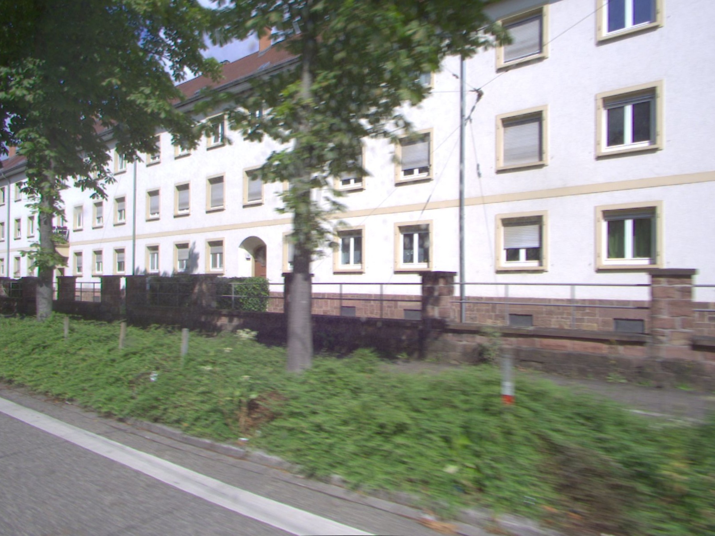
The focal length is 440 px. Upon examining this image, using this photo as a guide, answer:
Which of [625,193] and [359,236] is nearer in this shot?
[625,193]

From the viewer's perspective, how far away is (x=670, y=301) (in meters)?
6.23

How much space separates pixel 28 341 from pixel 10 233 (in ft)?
125

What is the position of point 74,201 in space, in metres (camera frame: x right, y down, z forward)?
(-19.65, -4.46, 30.15)

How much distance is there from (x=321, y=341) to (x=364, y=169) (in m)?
5.30

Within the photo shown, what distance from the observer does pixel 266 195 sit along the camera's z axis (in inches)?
765

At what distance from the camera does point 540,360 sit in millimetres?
7091

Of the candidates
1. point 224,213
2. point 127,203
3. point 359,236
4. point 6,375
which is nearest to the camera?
point 6,375

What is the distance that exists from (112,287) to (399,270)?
1013 cm

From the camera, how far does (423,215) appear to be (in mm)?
15107

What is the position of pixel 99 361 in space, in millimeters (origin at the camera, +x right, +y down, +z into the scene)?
(-3585, 1245, 6002)

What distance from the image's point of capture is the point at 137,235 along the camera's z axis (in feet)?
83.4

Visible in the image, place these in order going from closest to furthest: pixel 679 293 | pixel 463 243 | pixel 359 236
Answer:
pixel 679 293 < pixel 463 243 < pixel 359 236

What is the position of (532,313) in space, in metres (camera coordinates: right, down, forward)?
(5.14, 1.28, 12.97)

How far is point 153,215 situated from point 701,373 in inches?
991

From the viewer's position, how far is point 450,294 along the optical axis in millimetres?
8270

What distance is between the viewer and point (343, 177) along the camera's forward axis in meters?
5.65

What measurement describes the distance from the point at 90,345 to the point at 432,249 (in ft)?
34.7

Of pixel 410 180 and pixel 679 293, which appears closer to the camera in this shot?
pixel 679 293

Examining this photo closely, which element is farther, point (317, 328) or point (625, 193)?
point (625, 193)

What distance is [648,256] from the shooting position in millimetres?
11659

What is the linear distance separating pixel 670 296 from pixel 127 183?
90.4 feet

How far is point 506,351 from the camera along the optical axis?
7404mm
